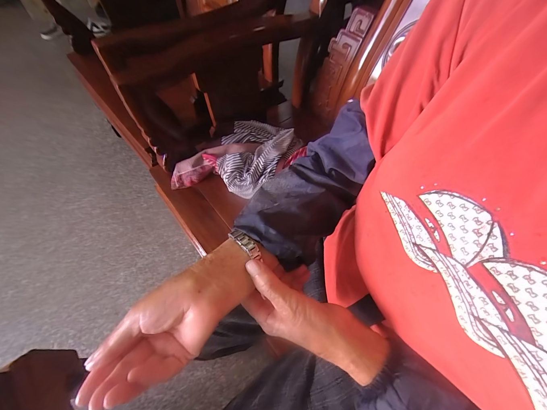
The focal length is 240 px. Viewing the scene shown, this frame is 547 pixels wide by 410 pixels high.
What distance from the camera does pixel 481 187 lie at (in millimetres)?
151

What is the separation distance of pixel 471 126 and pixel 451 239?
0.248 feet

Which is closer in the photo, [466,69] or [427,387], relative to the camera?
[466,69]

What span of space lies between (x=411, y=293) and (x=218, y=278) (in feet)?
0.563

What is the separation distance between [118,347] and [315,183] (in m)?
0.251

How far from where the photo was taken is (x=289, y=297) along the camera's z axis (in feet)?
0.741

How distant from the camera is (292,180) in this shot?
28.8 centimetres

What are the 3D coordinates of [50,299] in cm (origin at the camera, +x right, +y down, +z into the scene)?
(-83.0, 35.2, 88.8)

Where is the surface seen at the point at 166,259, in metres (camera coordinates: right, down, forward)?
(-0.429, 0.219, 0.954)

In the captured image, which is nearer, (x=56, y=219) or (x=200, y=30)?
(x=200, y=30)

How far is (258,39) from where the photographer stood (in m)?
0.632

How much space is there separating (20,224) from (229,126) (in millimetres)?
1099

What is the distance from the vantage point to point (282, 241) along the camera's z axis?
0.246m

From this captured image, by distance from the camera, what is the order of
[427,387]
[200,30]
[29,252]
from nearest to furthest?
1. [427,387]
2. [200,30]
3. [29,252]

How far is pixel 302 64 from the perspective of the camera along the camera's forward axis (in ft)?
2.548

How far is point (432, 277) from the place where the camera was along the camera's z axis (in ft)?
0.602

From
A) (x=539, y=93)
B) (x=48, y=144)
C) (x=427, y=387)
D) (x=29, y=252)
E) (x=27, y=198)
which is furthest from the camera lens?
(x=48, y=144)

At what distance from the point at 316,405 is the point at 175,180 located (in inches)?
22.70

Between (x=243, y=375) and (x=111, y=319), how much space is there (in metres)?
0.509

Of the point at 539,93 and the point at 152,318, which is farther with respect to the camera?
the point at 152,318

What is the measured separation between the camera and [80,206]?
3.603 ft

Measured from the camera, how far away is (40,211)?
42.63 inches

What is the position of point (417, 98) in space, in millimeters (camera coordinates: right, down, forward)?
(120, -88, 198)
